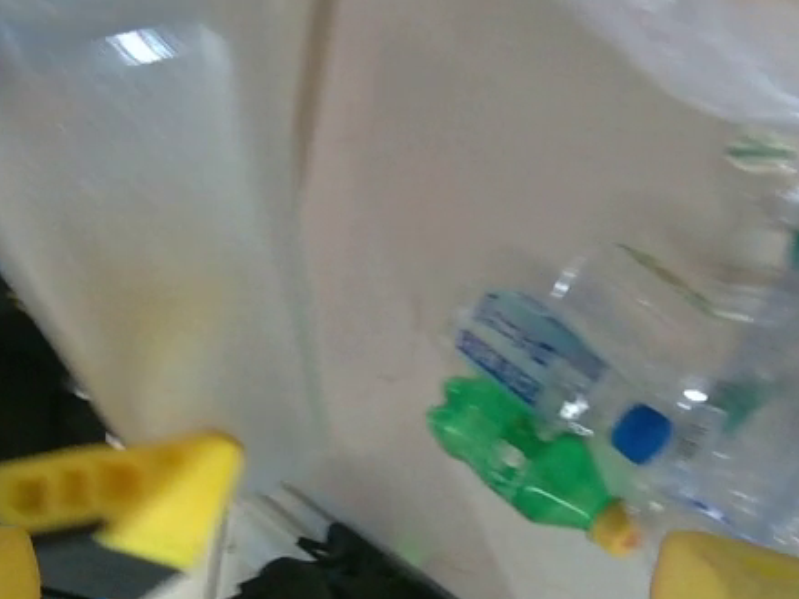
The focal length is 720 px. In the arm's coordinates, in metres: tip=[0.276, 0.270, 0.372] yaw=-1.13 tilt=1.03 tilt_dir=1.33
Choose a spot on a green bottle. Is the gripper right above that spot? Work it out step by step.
Green bottle: pixel (550, 479)
Going straight down, the gripper lands: right of the image
Offset right in the image ≈ -0.198 m
Offset up in the image ≈ -0.036 m
Image right, in the arm's axes = (cos(yaw), sin(yaw)) = (cos(-1.13), sin(-1.13)) = (0.427, -0.904)
Image up, in the arm's axes = (-sin(yaw), cos(yaw)) = (0.904, 0.427)
Move = offset right × image right + offset up × image up = -0.198 × (0.427, -0.904) + (-0.036) × (0.904, 0.427) = (-0.117, 0.164) m
New position = tip + move = (0.276, 0.270) + (-0.117, 0.164) = (0.159, 0.434) m
Length of the move = √((-0.117)² + 0.164²) = 0.201 m
Lined up (within 0.02 m)? 0.201 ≥ 0.02, so no
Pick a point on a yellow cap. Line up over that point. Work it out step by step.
Yellow cap: pixel (616, 532)
Going straight down, the gripper lands: right of the image
Offset right in the image ≈ -0.160 m
Offset up in the image ≈ -0.063 m
Image right, in the arm's axes = (cos(yaw), sin(yaw)) = (cos(-1.13), sin(-1.13)) = (0.427, -0.904)
Image up, in the arm's axes = (-sin(yaw), cos(yaw)) = (0.904, 0.427)
Move = offset right × image right + offset up × image up = -0.160 × (0.427, -0.904) + (-0.063) × (0.904, 0.427) = (-0.125, 0.118) m
New position = tip + move = (0.276, 0.270) + (-0.125, 0.118) = (0.151, 0.388) m
Length of the move = √((-0.125)² + 0.118²) = 0.172 m
Lined up before moving (within 0.02 m)? 0.172 ≥ 0.02, so no
